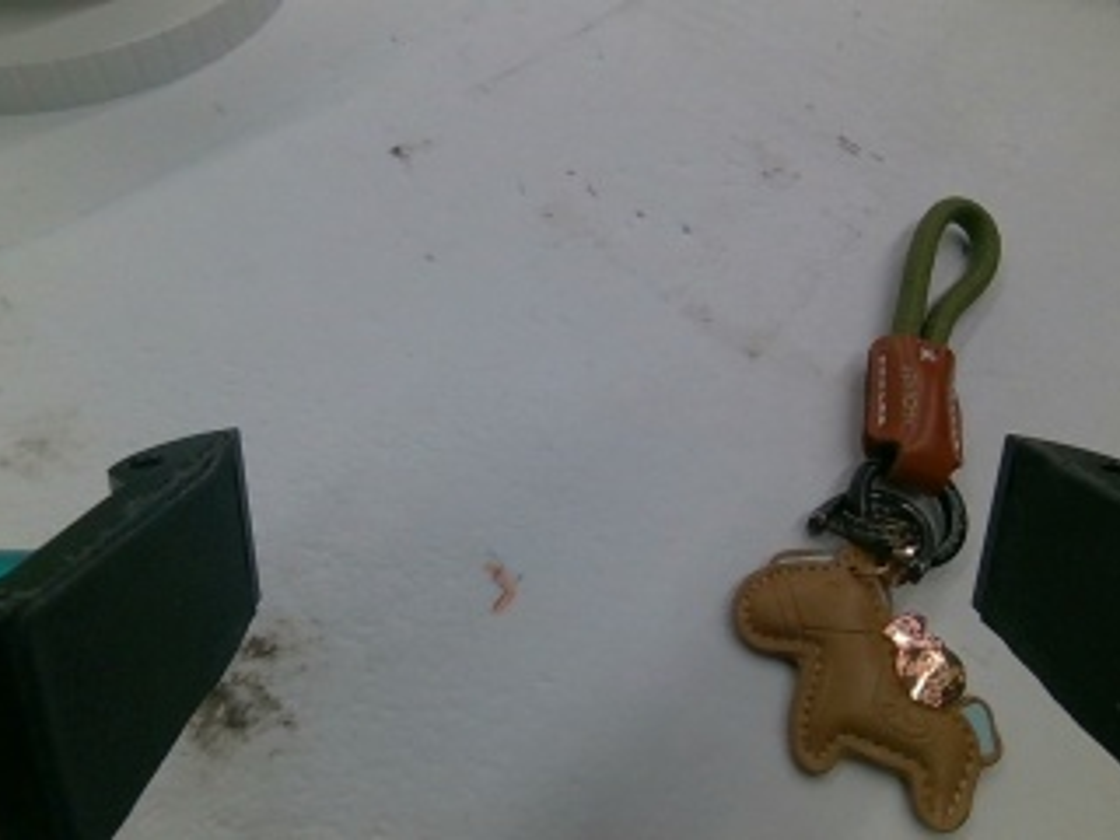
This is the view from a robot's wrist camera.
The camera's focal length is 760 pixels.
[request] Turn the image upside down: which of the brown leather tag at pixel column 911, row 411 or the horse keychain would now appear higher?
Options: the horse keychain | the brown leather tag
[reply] the horse keychain
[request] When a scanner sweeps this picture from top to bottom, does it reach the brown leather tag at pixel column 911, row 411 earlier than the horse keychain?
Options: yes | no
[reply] yes
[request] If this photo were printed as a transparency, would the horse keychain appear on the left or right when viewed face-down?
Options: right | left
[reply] left
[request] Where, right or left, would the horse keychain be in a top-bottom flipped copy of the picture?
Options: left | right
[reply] right
